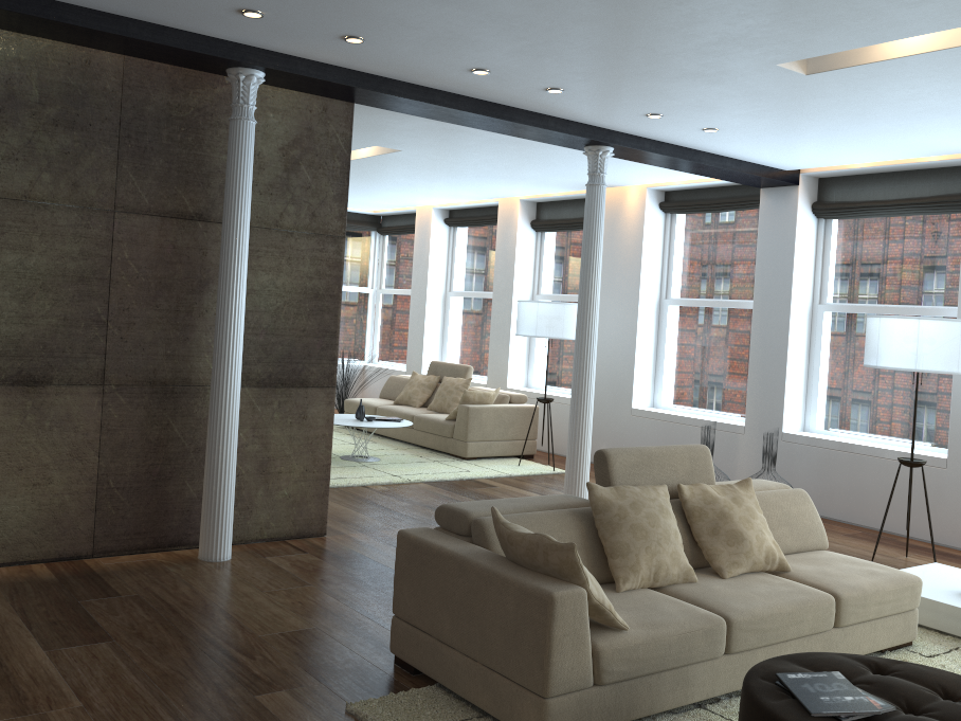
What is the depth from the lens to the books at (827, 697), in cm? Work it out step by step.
Opposite edges: (776, 674), (893, 707)
Physical size parallel to the image plane ~ 40.0 cm
Apparent size = sqrt((893 - 776)**2 + (707 - 674)**2) = 122 px
Focal length ~ 940 px
Depth = focal length * physical size / apparent size = 940 * 40.0 / 122 = 308.2 cm
